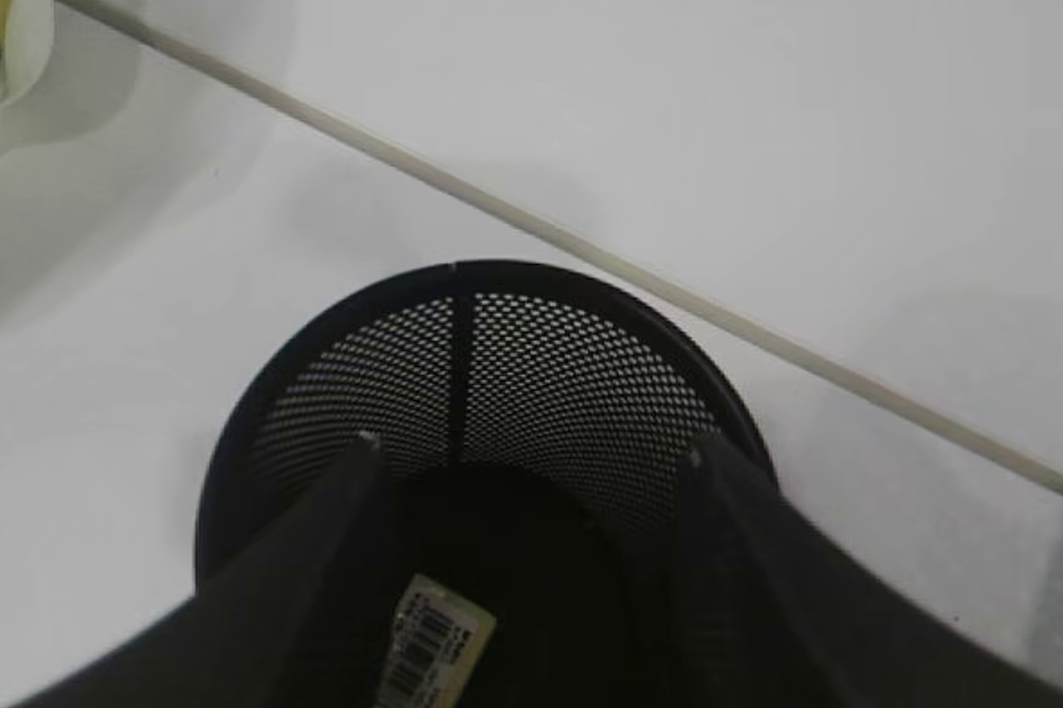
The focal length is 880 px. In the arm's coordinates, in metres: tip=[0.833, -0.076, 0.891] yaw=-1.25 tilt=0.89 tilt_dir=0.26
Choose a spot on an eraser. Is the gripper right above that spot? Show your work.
Eraser: pixel (425, 676)
Going straight down, the gripper lands at: (490, 572)
Error right in the picture ~ -0.015 m
Error up in the picture ~ -0.022 m
Picture right, in the arm's axes = (cos(yaw), sin(yaw)) = (cos(-1.25), sin(-1.25)) = (0.315, -0.949)
Picture up, in the arm's axes = (-sin(yaw), cos(yaw)) = (0.949, 0.315)
Move = error right * picture right + error up * picture up = -0.015 * (0.315, -0.949) + (-0.022) * (0.949, 0.315) = (-0.026, 0.007) m
Goal = tip + move = (0.833, -0.076) + (-0.026, 0.007) = (0.807, -0.069) m
Length of the move = sqrt((-0.026)**2 + 0.007**2) = 0.027 m
Lined up (within 0.02 m)? 0.027 >= 0.02, so no
